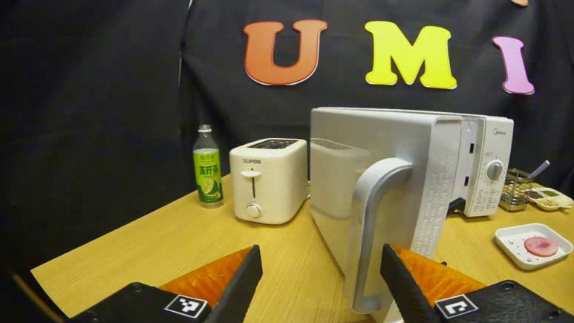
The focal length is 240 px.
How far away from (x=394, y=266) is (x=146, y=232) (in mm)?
437

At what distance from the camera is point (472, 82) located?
608 mm

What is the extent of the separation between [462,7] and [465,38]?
17.8 cm

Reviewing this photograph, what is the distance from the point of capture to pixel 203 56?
81.7 centimetres

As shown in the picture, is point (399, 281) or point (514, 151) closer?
point (399, 281)

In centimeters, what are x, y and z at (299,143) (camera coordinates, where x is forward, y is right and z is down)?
(51.8, 2.7, -4.4)

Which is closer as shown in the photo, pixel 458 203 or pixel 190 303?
pixel 190 303

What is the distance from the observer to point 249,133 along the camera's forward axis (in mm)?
845

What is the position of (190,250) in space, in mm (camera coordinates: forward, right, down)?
(348, -165, 167)

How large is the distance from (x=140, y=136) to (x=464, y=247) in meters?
0.968

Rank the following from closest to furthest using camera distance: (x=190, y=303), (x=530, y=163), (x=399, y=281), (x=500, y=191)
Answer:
(x=190, y=303)
(x=399, y=281)
(x=500, y=191)
(x=530, y=163)

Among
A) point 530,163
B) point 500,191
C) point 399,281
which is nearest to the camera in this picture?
point 399,281

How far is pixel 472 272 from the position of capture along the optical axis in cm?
23.3

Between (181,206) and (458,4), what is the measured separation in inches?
48.21

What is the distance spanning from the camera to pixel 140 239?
356 mm

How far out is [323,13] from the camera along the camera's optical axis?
2.341 ft

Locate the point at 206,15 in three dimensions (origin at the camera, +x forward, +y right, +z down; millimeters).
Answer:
(783, -375, -672)

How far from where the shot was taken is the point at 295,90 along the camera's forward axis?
30.92 inches

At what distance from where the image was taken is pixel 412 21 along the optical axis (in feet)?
2.111

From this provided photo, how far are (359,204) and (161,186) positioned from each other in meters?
0.868

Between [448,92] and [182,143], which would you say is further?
[182,143]

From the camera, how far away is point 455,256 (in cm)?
28.4

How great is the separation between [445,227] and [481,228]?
8.4 cm
